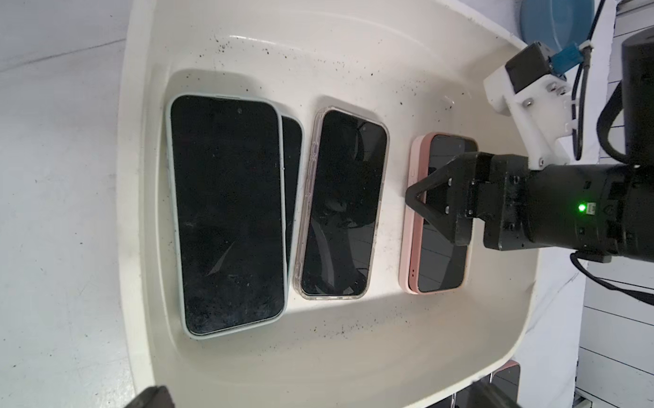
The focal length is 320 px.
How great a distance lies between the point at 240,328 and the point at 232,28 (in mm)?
196

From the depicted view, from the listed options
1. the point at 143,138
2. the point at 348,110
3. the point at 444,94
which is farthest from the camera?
the point at 444,94

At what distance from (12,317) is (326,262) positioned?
0.672 feet

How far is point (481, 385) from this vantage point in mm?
89

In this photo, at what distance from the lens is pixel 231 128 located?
0.679ft

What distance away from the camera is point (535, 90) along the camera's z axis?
9.42 inches

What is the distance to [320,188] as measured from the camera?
0.261 m

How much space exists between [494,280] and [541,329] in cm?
27.1

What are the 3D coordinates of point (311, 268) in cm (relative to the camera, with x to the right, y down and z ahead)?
(-1.4, 5.1, 26.2)

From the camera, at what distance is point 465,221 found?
24.5 centimetres

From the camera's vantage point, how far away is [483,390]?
0.286ft

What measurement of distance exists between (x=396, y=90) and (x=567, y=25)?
0.317 metres

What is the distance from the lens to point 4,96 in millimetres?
159

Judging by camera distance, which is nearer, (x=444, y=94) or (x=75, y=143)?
(x=75, y=143)

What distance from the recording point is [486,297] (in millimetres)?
348

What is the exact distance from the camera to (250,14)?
0.694 ft

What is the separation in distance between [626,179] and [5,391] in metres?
0.362

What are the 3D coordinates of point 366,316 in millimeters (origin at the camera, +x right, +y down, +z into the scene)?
(38, 105, 313)

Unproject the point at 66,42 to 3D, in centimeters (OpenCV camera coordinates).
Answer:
(-14.7, -8.5, 17.2)

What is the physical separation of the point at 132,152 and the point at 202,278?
9.9 cm

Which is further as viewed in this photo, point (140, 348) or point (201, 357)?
point (201, 357)

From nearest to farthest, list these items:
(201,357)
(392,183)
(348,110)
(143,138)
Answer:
(143,138) < (201,357) < (348,110) < (392,183)

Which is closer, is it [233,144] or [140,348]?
[140,348]
